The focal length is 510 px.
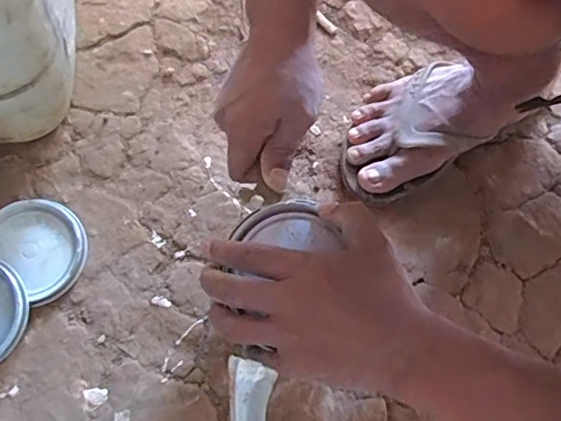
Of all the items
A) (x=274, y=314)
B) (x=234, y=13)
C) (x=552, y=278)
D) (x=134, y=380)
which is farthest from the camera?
(x=234, y=13)

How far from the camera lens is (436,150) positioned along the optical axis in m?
0.495

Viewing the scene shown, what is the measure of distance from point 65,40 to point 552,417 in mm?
459

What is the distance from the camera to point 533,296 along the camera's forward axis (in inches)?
19.60

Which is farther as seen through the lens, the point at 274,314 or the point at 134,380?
the point at 134,380

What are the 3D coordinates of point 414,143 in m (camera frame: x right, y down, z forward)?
(0.130, -0.065, 0.496)

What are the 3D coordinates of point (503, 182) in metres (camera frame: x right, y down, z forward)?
(0.227, -0.028, 0.528)

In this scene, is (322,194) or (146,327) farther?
(322,194)

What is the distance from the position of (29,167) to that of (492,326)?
0.480m

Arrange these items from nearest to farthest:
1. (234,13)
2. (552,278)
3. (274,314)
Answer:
(274,314)
(552,278)
(234,13)

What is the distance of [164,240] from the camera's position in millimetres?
490

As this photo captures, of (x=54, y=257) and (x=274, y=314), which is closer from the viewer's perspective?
(x=274, y=314)

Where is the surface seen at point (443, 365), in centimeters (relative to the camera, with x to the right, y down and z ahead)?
(9.2, 8.8, 29.2)

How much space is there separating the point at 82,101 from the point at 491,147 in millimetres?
433

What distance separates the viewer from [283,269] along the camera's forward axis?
32.4cm

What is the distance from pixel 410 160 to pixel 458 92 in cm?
7.7

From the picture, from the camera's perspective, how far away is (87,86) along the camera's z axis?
1.759 ft

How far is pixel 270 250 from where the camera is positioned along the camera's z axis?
33.1 cm

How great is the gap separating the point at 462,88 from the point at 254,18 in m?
0.228

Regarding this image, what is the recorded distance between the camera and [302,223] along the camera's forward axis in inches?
14.48

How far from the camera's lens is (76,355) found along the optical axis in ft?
1.493

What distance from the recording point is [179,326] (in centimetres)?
46.8

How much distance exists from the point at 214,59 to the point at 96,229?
22.6 cm
